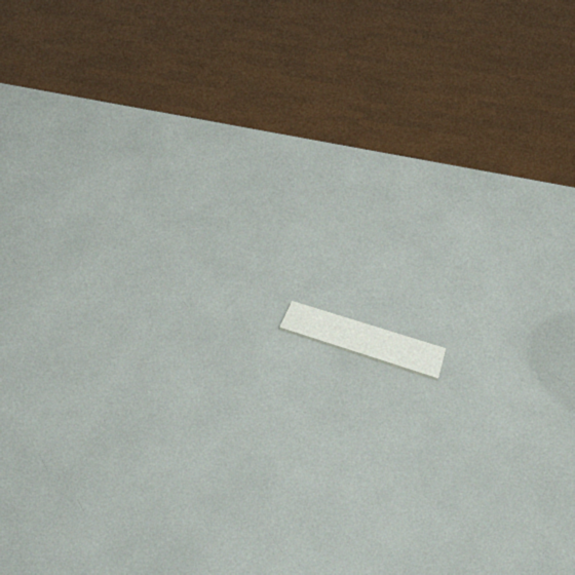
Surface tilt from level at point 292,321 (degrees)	0
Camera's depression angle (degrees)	53
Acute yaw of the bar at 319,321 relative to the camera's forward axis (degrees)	67
